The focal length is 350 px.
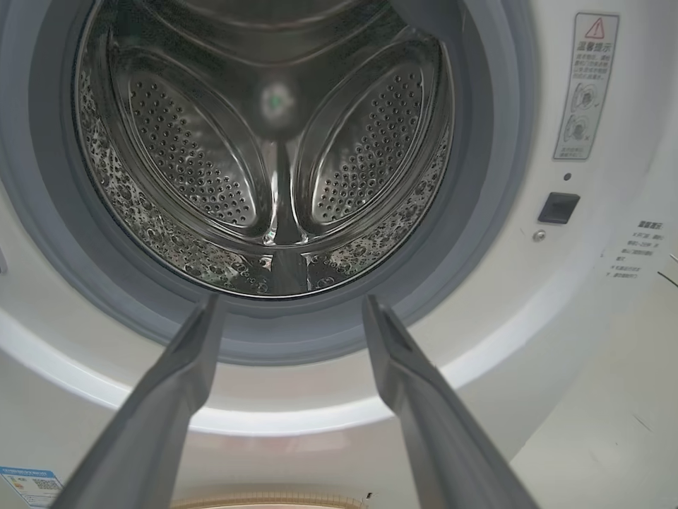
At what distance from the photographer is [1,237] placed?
207mm

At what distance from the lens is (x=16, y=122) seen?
0.179 metres

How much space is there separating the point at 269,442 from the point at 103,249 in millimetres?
245

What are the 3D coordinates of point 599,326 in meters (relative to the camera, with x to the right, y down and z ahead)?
(0.210, 0.059, 0.296)

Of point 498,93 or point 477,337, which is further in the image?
point 477,337

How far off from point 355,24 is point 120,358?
46.5cm

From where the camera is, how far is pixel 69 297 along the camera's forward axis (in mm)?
240

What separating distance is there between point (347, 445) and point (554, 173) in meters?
0.312

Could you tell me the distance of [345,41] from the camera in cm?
46.1

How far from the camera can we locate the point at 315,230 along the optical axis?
633 mm

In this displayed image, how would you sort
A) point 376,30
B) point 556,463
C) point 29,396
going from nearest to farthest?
point 29,396 → point 376,30 → point 556,463

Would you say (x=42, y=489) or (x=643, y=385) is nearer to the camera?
(x=42, y=489)

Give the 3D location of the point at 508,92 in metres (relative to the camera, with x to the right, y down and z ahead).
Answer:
(0.091, -0.087, 0.200)

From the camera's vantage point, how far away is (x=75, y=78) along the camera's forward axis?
0.746ft

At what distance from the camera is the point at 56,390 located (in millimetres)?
266

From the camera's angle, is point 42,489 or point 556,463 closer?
point 42,489

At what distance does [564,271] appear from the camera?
263 millimetres

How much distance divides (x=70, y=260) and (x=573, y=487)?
0.906 metres

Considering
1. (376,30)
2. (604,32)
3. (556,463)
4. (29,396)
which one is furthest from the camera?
(556,463)

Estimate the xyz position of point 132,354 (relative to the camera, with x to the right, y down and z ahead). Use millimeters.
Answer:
(-176, 85, 273)

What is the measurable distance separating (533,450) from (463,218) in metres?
0.694

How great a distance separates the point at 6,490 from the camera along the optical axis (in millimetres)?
355

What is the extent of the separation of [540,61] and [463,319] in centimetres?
18.1
